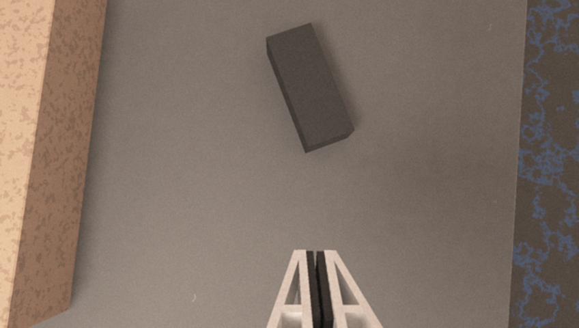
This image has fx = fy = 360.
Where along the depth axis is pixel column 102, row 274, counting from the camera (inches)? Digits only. 9.7
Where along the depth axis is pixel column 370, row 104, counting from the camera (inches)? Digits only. 10.7
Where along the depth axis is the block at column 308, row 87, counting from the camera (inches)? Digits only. 9.7
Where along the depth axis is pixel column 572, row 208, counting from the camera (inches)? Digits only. 46.5
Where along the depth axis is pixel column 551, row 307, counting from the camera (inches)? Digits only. 44.5
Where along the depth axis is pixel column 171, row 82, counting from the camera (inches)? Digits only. 10.6
